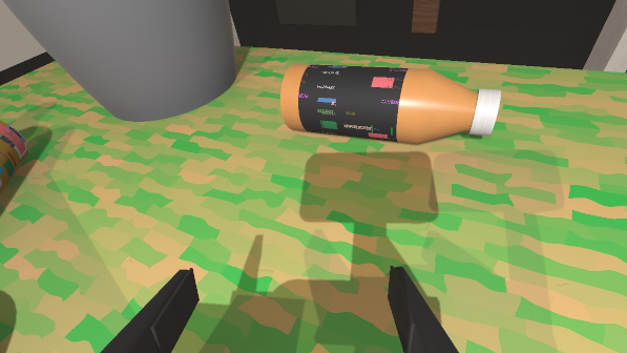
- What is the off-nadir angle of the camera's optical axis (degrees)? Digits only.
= 49
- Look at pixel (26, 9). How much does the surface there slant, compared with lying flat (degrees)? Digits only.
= 88
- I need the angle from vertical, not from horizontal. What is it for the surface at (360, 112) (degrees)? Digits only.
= 16
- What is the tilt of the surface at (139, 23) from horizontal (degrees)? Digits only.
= 84
